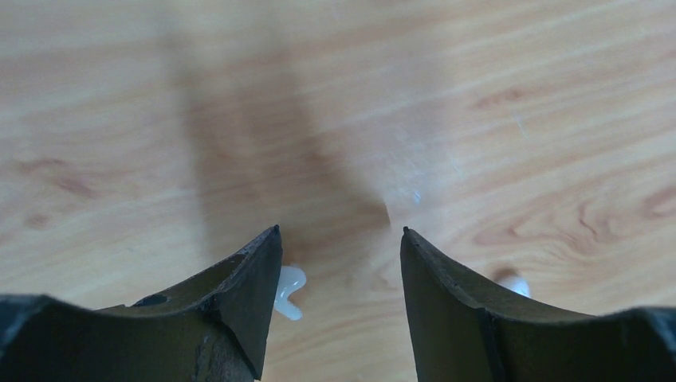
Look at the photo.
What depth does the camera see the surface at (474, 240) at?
Approximately 17.3 centimetres
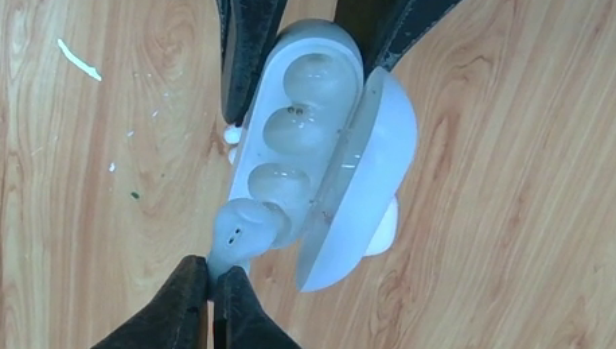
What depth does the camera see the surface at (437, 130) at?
Approximately 41.9 centimetres
